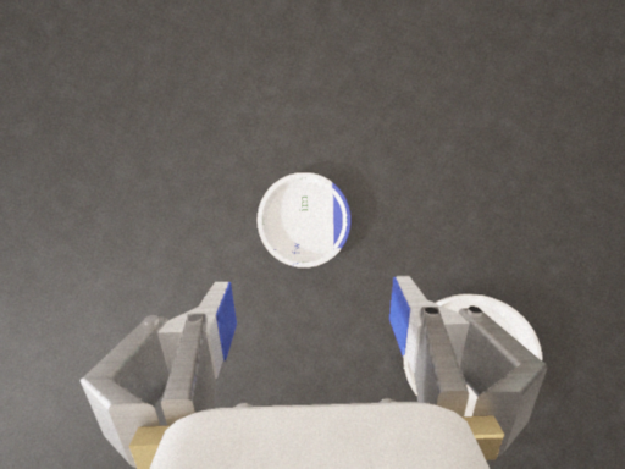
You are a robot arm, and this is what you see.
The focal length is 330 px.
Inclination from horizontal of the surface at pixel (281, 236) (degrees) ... 0 deg
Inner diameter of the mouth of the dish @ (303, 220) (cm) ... 6 cm
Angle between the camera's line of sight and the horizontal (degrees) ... 82 deg
